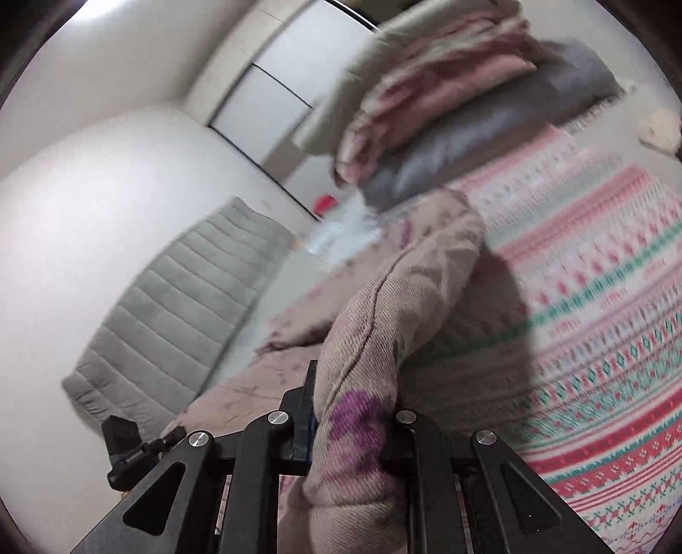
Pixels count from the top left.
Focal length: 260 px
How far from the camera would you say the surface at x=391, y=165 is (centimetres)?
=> 71.1 centimetres
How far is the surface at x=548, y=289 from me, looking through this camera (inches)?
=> 9.7 inches
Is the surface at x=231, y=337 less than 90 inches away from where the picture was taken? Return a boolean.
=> true
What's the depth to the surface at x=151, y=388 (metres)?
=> 0.844 metres
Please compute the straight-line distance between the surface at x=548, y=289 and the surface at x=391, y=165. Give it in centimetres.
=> 60.9 centimetres
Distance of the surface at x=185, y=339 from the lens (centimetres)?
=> 108.9 centimetres
